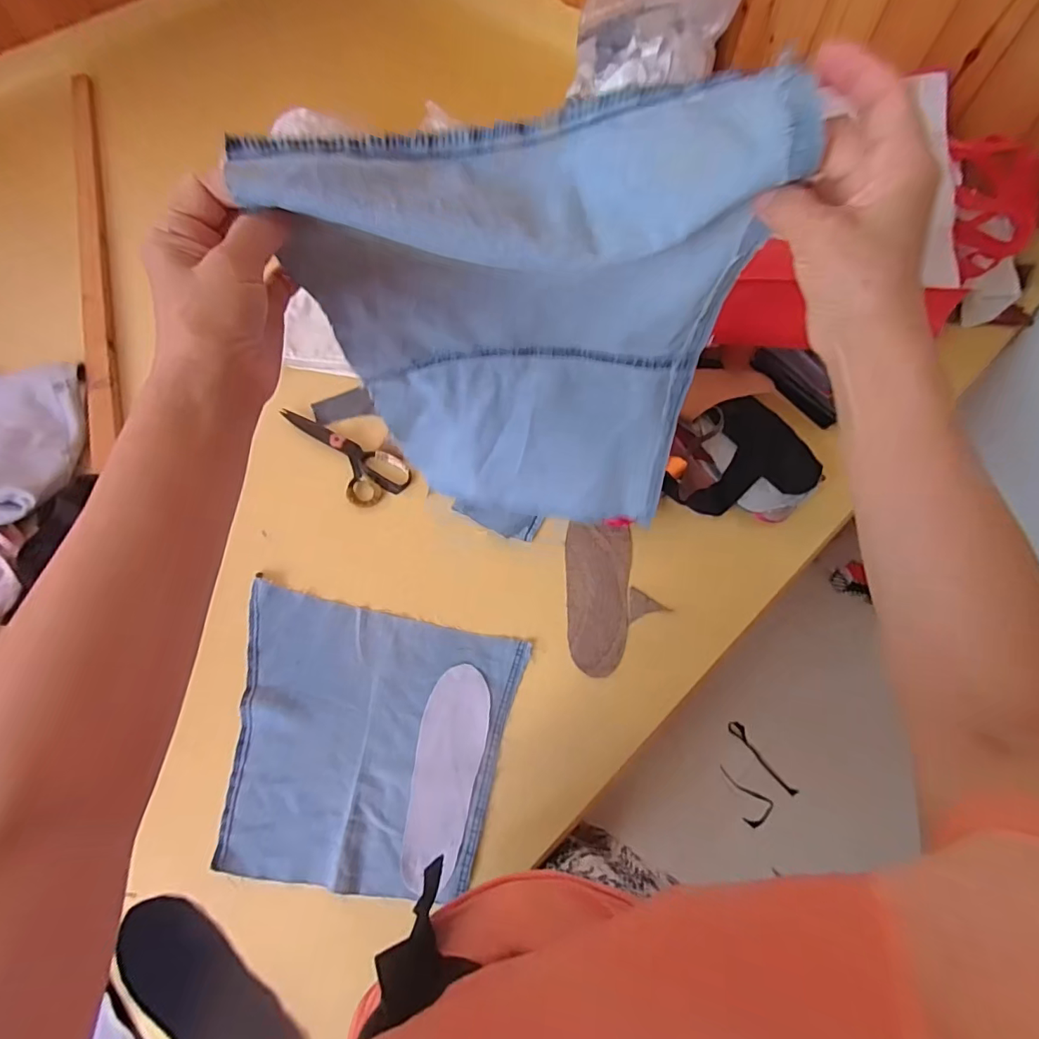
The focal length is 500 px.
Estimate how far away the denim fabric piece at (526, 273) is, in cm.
42.5
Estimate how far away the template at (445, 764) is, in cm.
56.9
